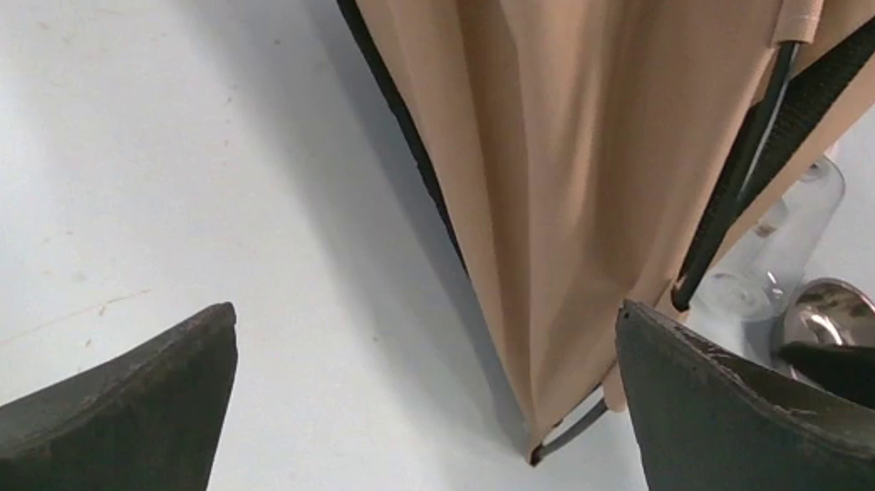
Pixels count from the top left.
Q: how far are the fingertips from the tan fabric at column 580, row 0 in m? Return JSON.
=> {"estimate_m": 0.181}
